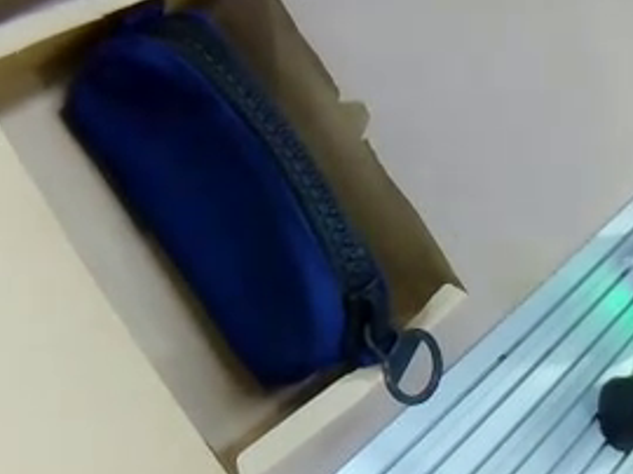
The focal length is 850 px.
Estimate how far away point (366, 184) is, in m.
0.481
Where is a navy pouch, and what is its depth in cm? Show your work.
Pixel: (186, 134)
Edge pixels: (111, 34), (355, 364)
Span in pixels = sqrt((355 - 111)**2 + (364 - 34)**2) = 410 px
True span ~ 21.9 cm
Depth = focal length * true span / span in pixels = 850 * 21.9 / 410 = 45.4 cm
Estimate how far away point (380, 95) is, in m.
0.579
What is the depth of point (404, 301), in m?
0.499
